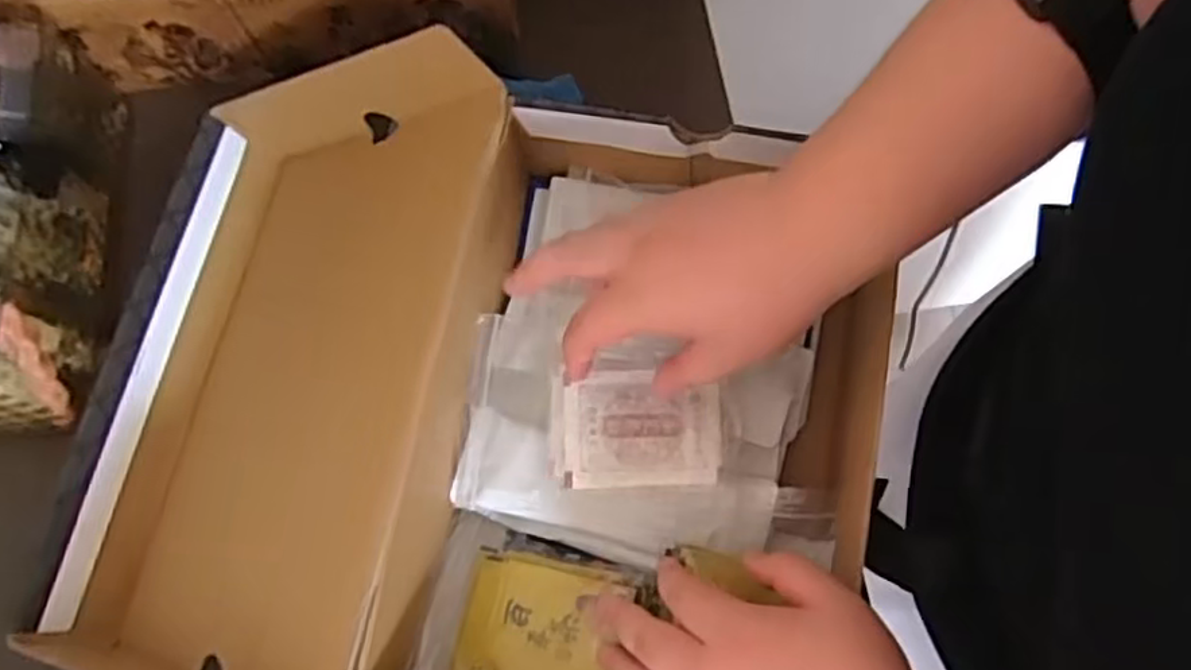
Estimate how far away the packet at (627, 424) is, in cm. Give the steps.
Edge pixels: (552, 421), (722, 421)
Physical size ≈ 8.5 cm
Size in the image = 722 - 552 = 170 px
Focal length ≈ 860 px
Depth = focal length · physical size / size in the image = 860 · 8.5 / 170 = 43.0 cm
